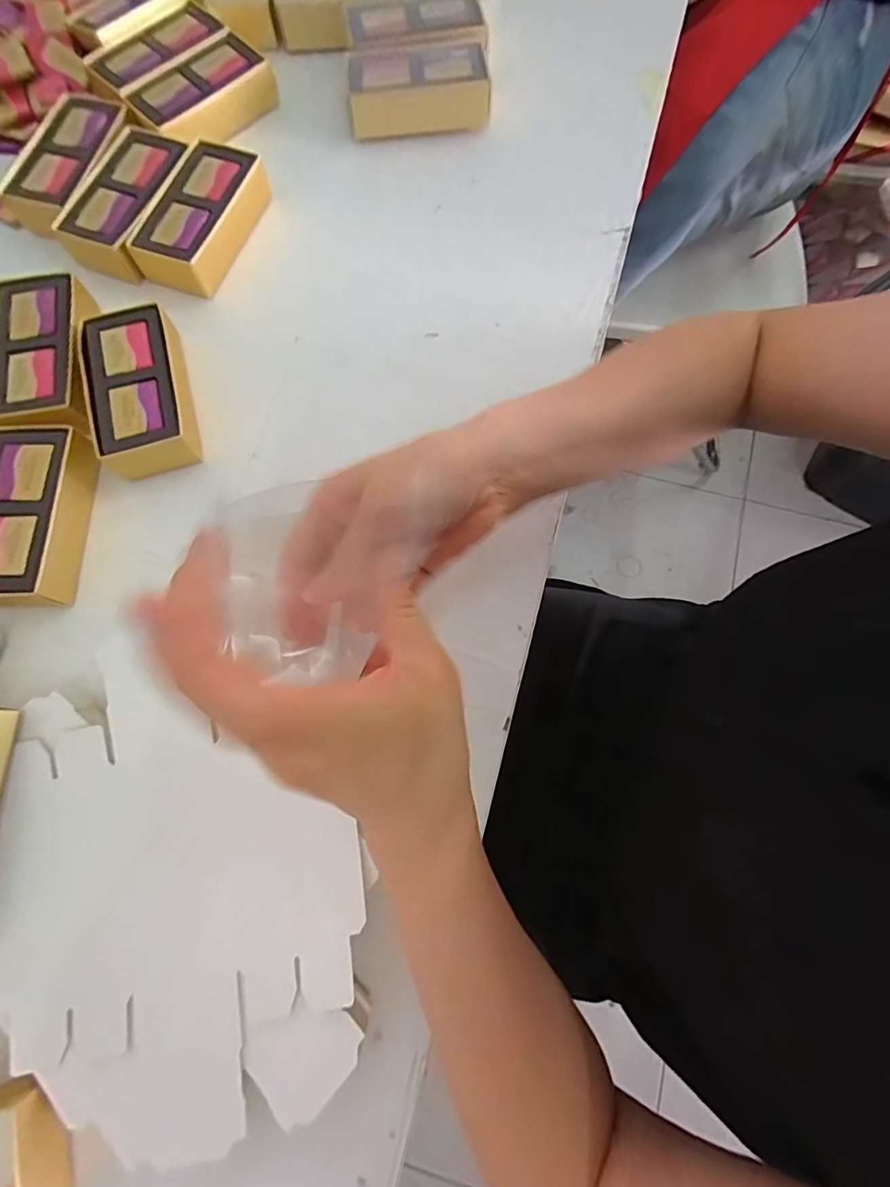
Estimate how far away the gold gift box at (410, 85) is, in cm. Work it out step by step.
Edge pixels: (348, 98), (491, 85)
Real size ≈ 12.2 cm
Apparent size = √((491 − 348)² + (98 − 85)²) = 144 px
Focal length ≈ 490 px
Distance = focal length × real size ÷ apparent size = 490 × 12.2 ÷ 144 = 41.5 cm
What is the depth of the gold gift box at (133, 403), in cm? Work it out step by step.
Edge pixels: (119, 310), (153, 476)
Real size ≈ 11.8 cm
Apparent size = √((153 − 119)² + (476 − 310)²) = 169 px
Distance = focal length × real size ÷ apparent size = 490 × 11.8 ÷ 169 = 34.2 cm
